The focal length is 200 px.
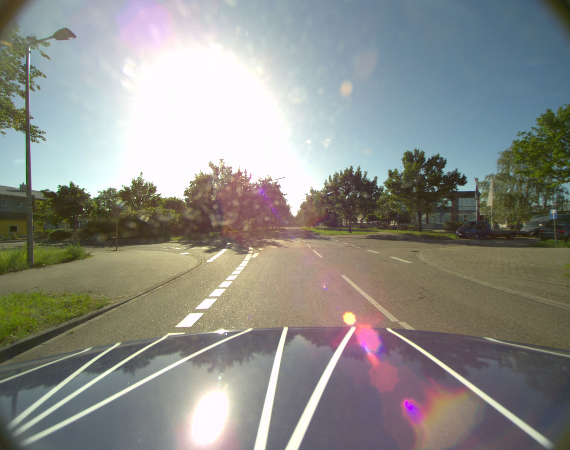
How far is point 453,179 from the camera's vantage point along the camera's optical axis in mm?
25992

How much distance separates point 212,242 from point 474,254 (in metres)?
20.5

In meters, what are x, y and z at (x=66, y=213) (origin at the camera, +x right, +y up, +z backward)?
(-23.40, 1.49, -21.30)

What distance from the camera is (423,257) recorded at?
10616 millimetres

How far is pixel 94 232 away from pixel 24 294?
73.3ft

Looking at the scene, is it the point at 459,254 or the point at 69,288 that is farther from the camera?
the point at 459,254

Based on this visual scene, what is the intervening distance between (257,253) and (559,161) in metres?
23.5

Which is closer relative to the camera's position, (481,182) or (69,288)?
(69,288)

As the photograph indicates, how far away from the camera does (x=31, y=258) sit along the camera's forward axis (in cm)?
732

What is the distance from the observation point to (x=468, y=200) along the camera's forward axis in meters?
47.0

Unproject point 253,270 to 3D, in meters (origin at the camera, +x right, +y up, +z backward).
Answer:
(-1.26, -1.67, -7.80)

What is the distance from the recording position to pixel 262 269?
25.9 feet

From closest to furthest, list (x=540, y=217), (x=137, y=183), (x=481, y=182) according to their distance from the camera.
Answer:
1. (x=540, y=217)
2. (x=137, y=183)
3. (x=481, y=182)

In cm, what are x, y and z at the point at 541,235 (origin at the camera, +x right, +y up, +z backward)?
(2232, -73, -1752)

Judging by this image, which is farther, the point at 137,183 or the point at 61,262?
the point at 137,183

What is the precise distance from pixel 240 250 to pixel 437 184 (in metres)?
26.5

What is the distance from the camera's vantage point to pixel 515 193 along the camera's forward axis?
2829 centimetres

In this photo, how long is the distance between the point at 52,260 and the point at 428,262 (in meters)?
16.2

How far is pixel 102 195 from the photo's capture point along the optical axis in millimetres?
40964

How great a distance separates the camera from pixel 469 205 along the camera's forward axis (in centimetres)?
4696

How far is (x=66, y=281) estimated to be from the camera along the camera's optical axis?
616 cm

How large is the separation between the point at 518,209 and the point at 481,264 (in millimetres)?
31469

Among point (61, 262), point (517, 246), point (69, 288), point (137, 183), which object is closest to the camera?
point (69, 288)
